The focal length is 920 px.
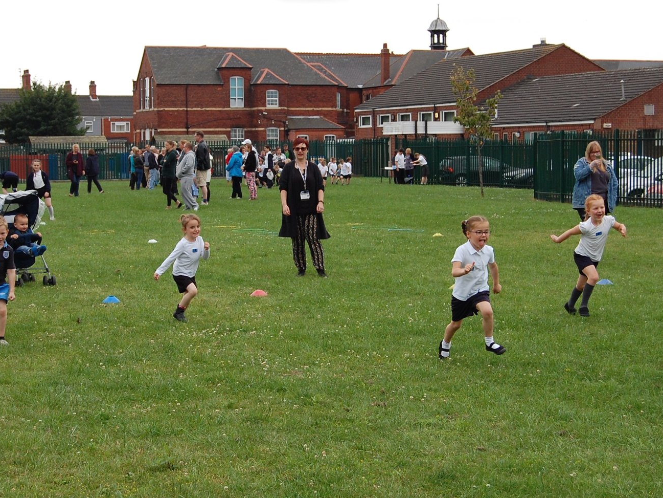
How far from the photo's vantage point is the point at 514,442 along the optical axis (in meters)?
6.02

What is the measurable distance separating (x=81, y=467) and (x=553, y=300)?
22.3 feet

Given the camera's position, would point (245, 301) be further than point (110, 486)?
Yes

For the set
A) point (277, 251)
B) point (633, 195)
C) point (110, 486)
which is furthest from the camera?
point (633, 195)

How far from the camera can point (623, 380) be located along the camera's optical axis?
7.52m

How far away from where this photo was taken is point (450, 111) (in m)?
60.6

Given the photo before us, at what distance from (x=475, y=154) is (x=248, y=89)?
3753 cm

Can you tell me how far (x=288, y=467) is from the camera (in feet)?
18.3

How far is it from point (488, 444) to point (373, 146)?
145ft

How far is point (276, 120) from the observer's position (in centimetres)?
7396

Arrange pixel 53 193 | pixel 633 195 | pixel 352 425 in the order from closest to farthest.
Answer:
1. pixel 352 425
2. pixel 633 195
3. pixel 53 193

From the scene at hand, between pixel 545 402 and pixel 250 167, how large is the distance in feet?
73.8

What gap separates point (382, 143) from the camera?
48.7 m

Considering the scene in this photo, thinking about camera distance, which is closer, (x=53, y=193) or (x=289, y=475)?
(x=289, y=475)

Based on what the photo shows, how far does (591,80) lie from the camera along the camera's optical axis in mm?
52782

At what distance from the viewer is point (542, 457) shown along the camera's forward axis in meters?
5.76

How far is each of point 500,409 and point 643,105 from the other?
1835 inches

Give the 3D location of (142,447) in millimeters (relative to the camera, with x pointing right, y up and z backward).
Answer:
(-1209, -1266, -5928)

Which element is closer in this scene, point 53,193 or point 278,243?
point 278,243

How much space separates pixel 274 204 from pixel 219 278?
14512mm

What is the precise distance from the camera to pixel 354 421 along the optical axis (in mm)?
6459

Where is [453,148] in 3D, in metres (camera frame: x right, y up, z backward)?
(5.45, 4.50, -41.35)

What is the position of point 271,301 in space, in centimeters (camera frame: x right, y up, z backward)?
(-71, -62, -1092)
